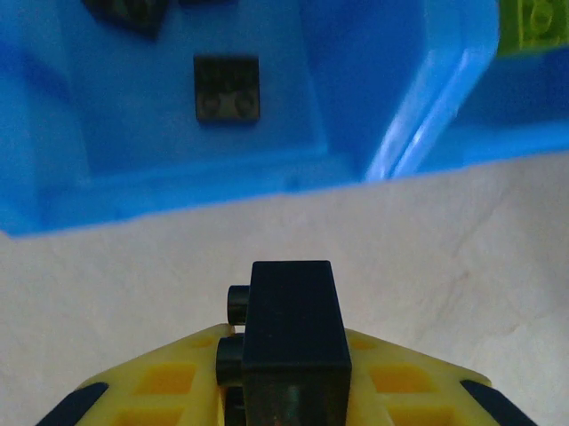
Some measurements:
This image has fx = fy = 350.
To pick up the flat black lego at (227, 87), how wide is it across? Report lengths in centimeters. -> About 3.1 centimeters
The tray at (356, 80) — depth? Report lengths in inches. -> About 5.4 inches
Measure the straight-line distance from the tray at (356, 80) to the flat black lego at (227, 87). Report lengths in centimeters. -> About 6.7 centimeters
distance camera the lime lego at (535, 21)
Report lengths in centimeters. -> About 19.2 centimeters
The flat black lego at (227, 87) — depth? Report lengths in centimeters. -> About 17.2 centimeters
